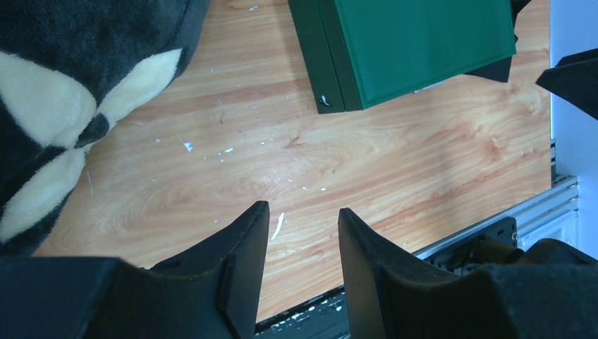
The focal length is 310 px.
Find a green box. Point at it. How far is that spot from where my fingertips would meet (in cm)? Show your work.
Where the fingertips would meet: at (303, 210), depth ≈ 14.9 cm
Green box: at (385, 47), depth ≈ 28.7 cm
Forward = object depth - fingertip depth = 28.7 - 14.9 = 13.8 cm
Right of the fingertips ≈ 7.7 cm
Down from the fingertips ≈ -13.7 cm
Total distance = sqrt(forward^2 + right^2 + down^2) = sqrt(13.8^2 + 7.7^2 + (-13.7)^2) = 20.9 cm
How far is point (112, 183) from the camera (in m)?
0.29
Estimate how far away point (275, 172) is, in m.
0.35
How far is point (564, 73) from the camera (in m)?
0.23
